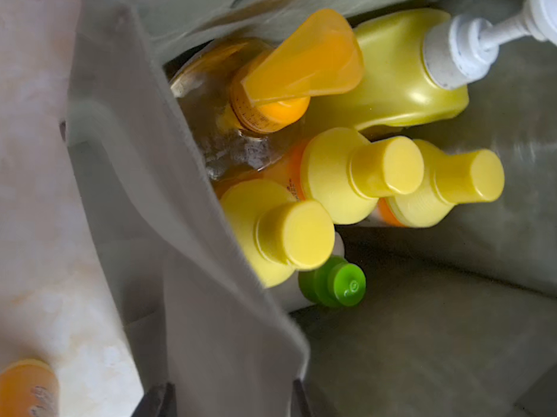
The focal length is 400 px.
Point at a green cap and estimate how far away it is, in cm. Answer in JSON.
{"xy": [333, 285], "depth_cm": 23.0}
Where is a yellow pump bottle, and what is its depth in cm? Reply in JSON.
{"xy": [468, 176], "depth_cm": 21.9}
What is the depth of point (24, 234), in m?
0.339
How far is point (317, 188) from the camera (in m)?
0.222
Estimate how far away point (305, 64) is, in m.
0.159
